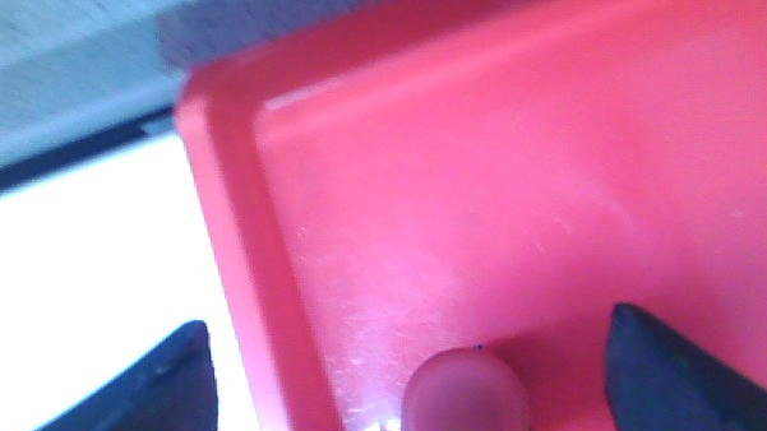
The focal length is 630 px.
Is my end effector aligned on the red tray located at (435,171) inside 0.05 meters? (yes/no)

yes

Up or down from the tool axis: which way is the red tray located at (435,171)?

down

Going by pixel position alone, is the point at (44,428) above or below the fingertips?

below

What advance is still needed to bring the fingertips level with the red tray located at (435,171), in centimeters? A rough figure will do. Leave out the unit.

17

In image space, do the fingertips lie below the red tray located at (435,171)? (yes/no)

yes

